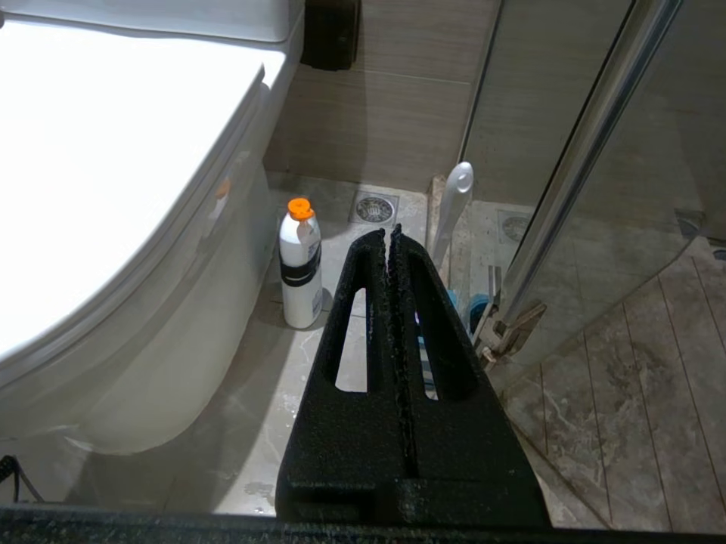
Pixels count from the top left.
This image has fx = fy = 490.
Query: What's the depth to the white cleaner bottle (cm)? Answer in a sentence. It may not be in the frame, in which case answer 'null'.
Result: The z-distance from the camera to the white cleaner bottle is 68.6cm.
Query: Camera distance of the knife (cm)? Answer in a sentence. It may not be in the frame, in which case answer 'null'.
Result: null
